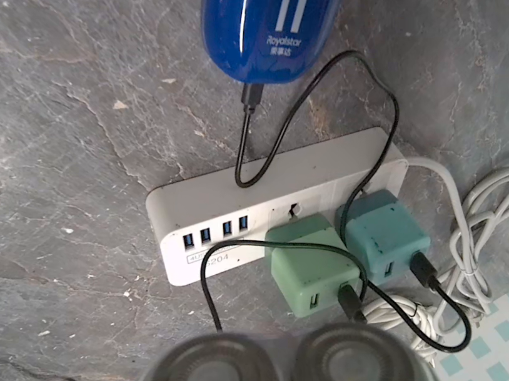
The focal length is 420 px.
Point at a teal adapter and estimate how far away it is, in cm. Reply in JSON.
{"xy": [384, 234], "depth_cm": 24.6}
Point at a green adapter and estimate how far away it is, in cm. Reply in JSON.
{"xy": [308, 273], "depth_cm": 22.7}
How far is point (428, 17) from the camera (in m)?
0.232
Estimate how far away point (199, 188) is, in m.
0.230
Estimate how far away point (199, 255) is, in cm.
23.4
